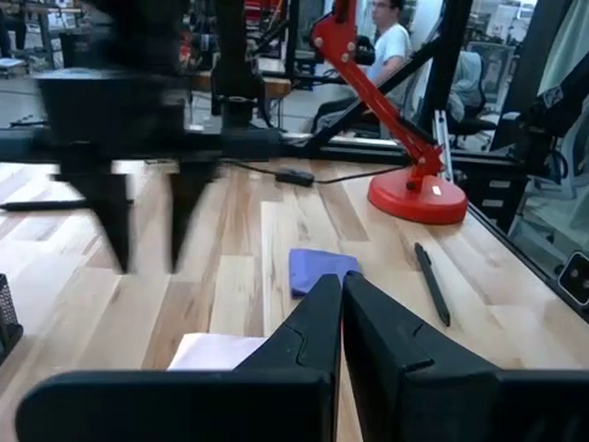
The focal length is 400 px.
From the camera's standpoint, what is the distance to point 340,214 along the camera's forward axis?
543 millimetres

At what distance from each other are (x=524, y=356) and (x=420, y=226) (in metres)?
0.236

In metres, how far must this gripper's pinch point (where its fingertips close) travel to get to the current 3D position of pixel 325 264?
0.314

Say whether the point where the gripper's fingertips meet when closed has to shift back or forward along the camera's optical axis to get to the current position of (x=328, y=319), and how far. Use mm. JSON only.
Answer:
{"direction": "back", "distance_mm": 33}

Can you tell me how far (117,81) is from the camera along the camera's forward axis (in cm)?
21.1

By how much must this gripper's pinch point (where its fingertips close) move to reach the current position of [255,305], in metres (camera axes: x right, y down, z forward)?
(-0.049, 0.056, 0.251)

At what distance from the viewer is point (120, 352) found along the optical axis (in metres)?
0.298

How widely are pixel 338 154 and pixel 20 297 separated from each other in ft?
1.795

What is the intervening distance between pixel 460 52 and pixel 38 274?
73.3cm

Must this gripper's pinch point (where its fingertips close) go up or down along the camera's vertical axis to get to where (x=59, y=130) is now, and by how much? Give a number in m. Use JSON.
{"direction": "up", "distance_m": 0.068}

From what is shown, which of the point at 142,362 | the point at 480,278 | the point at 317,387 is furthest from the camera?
the point at 480,278

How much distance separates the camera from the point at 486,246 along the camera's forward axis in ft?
1.643

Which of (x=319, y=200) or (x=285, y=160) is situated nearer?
(x=319, y=200)

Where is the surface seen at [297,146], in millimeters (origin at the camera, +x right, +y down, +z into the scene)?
(7, -137, 737)

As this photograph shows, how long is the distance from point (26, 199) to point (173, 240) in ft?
1.077

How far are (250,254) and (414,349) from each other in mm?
376

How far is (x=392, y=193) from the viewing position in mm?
565

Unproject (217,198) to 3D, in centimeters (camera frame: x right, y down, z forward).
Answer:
(-10.6, -3.1, 55.7)

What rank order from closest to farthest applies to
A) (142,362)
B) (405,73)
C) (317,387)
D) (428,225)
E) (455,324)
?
(317,387) → (142,362) → (455,324) → (428,225) → (405,73)

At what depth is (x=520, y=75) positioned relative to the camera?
262.1cm

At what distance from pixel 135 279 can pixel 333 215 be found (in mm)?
267

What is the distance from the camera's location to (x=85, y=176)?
9.35 inches

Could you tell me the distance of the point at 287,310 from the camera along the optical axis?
1.170 feet

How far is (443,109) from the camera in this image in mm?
760

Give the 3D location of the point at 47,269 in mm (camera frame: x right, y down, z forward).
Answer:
(-231, 45, 379)

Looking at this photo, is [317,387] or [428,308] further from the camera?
[428,308]

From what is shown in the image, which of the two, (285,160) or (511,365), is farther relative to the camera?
(285,160)
